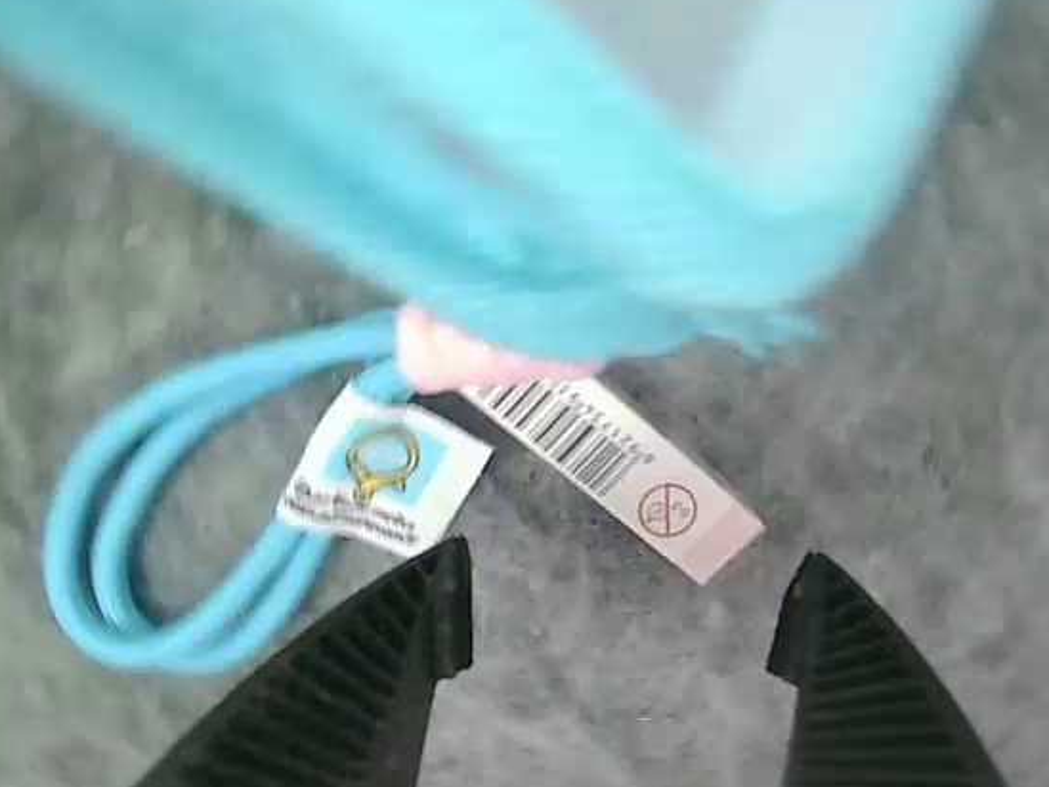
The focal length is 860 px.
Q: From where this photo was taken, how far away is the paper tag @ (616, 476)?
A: Around 14.5 centimetres.
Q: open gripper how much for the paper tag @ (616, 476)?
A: Around 1.6 centimetres.
